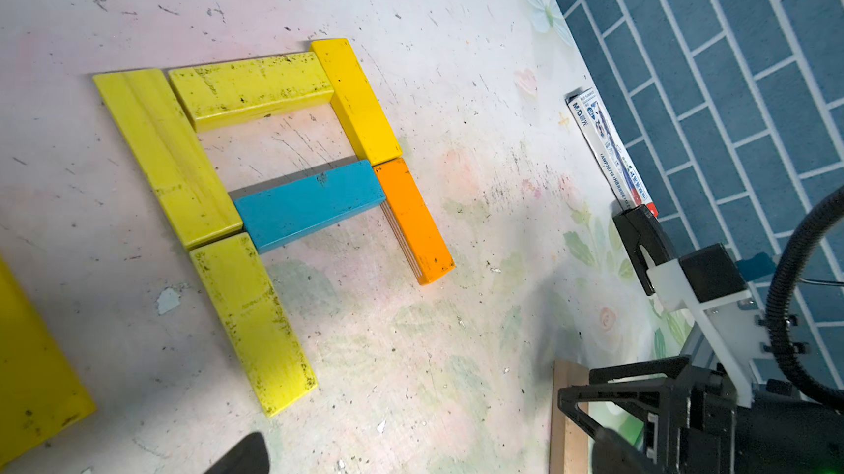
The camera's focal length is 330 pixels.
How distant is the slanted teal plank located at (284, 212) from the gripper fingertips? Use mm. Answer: about 148 millimeters
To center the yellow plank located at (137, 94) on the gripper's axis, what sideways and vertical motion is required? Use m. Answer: 0.149 meters to the left / 0.077 meters up
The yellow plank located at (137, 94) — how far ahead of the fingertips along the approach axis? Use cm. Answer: about 12.2 centimeters
